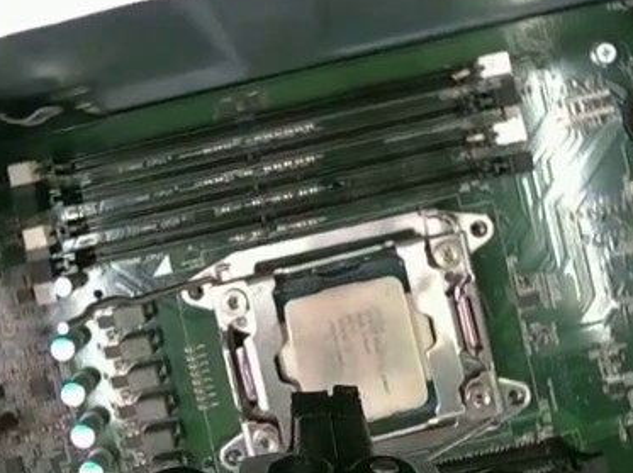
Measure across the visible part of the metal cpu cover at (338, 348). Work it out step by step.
Actual span ≈ 8.2 cm
Endpoints: (229, 373), (483, 317)
Apparent span = √((483 − 229)² + (373 − 317)²) = 260 px
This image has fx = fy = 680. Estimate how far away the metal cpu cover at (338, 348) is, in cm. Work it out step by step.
Depth = focal length × actual span ÷ apparent span = 680 × 8.2 ÷ 260 = 21.4 cm
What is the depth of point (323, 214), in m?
0.22
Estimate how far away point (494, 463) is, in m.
0.21
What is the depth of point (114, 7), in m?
0.07
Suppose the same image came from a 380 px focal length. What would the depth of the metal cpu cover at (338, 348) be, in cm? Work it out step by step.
Depth = focal length × actual span ÷ apparent span = 380 × 8.2 ÷ 260 = 12.0 cm
